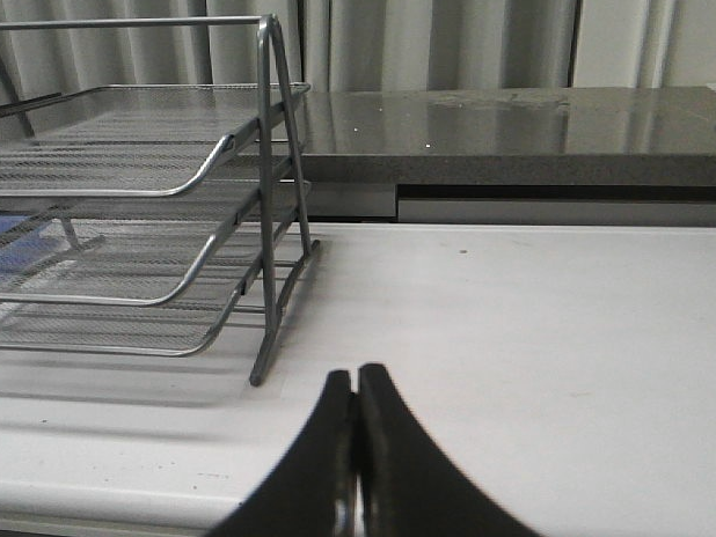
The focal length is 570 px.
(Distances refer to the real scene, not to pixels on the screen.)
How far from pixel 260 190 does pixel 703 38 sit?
3.643 feet

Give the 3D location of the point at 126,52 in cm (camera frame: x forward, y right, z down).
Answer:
(133.3, -54.3, -50.7)

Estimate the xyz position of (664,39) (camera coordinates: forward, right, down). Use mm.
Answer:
(1147, 612, -457)

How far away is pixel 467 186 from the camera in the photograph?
2.430 feet

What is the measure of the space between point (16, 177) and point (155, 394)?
0.201 meters

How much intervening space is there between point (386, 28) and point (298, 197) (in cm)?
82.8

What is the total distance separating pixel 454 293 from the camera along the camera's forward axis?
0.582m

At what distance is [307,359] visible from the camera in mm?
482

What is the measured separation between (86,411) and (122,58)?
116.5 centimetres

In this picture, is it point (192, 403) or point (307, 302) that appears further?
point (307, 302)

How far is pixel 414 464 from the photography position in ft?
0.253

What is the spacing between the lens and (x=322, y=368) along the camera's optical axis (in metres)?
0.469

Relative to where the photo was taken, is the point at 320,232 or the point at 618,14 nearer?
the point at 320,232

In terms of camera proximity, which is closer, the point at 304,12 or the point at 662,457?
the point at 662,457

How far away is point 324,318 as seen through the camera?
54.0 cm

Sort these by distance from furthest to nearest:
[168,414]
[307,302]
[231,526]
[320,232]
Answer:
[320,232]
[307,302]
[168,414]
[231,526]

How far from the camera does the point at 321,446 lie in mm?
83

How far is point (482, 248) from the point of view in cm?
67.8

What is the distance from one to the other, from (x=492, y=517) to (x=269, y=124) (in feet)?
1.429

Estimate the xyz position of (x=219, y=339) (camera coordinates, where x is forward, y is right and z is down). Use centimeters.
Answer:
(51.3, -12.4, 6.4)

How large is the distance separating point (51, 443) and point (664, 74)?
126.8 centimetres

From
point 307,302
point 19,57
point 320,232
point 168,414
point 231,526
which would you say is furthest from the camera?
point 19,57

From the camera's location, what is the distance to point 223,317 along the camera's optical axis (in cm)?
42.5
